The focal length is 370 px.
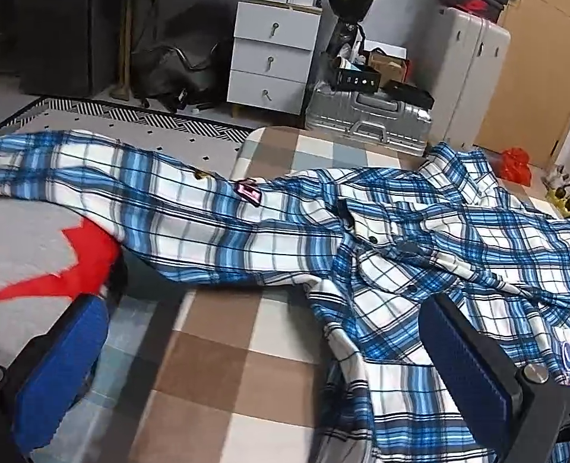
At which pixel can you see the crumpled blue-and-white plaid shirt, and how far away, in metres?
(429, 263), 0.412 metres

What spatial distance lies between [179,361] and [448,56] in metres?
1.423

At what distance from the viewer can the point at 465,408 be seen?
75 millimetres

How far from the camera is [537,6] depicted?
1.286m

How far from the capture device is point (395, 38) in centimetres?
159.6

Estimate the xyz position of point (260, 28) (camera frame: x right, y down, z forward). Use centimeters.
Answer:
(-8.5, -78.3, 126.0)

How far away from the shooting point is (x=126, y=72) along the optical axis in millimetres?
1474

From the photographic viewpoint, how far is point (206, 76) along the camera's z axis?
1.473 metres

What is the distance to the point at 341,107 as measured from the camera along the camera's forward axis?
1227 millimetres

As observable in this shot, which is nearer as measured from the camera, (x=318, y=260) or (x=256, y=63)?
(x=318, y=260)

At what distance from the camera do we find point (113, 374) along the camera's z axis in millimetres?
285

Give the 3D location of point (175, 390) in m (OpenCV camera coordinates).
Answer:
(-0.087, 0.133, 0.272)

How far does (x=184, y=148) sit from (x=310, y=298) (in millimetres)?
1138

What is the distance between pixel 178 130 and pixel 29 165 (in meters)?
1.225

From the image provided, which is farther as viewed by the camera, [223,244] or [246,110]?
[246,110]

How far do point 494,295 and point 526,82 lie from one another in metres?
1.832

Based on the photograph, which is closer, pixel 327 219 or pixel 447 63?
pixel 327 219

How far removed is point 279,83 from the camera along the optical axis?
4.630 feet

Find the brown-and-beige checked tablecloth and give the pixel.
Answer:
[215, 370]
